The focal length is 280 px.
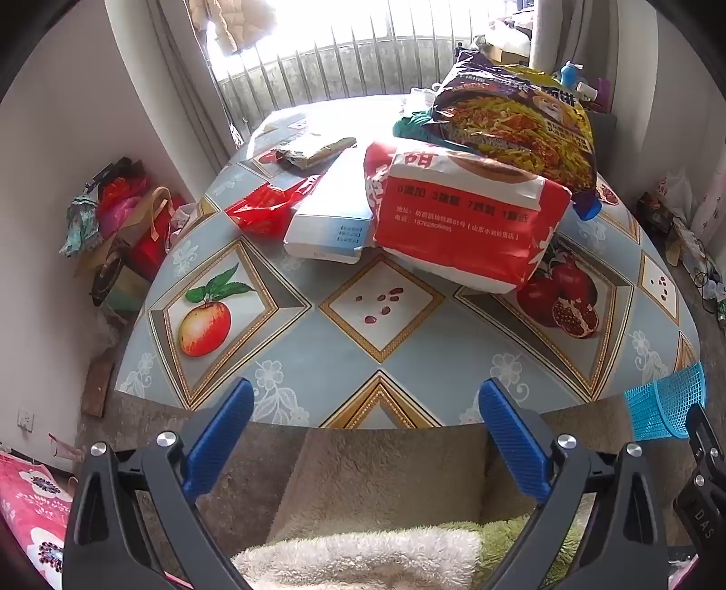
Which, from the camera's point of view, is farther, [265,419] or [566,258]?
[566,258]

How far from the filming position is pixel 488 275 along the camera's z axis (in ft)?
0.54

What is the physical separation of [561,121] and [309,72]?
2234 mm

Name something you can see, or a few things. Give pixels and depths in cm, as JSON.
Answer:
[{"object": "white box", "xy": [331, 218], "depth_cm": 21.6}, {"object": "fluffy cloth", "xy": [363, 545], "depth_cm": 12.4}, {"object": "crumpled wrapper", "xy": [308, 151], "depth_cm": 34.7}, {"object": "red wrapper", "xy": [268, 204], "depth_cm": 27.1}, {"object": "table", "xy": [344, 363], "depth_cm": 18.0}]

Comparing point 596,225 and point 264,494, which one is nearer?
point 596,225

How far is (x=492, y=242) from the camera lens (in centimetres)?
16.3

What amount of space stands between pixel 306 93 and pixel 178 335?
2.32 m

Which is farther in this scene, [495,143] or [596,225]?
[596,225]

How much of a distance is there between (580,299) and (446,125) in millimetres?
182

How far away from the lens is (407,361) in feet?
0.57

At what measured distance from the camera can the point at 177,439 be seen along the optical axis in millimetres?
61

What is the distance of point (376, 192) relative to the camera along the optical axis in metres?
0.19

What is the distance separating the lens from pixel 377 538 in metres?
0.13

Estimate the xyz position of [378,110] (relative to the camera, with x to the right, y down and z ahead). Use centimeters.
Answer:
(2.9, -37.6, 44.1)

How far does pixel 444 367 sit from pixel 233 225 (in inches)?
10.64

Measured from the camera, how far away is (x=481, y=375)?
0.16 meters

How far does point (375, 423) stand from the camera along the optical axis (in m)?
0.16

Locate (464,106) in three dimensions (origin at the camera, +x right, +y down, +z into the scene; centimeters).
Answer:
(9.4, -18.4, 19.6)
